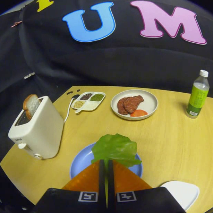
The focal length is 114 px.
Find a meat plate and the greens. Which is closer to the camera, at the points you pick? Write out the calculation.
Meat plate: at (149, 104), depth ≈ 46.0 cm
Greens: at (116, 149), depth ≈ 15.9 cm
Comparison: 15.9 < 46.0
Closer to the camera: greens
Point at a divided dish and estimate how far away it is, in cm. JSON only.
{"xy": [89, 101], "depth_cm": 54.7}
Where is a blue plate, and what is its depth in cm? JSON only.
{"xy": [82, 161], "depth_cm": 30.7}
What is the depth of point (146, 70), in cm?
53.8
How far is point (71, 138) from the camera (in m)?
0.408
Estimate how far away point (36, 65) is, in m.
0.712
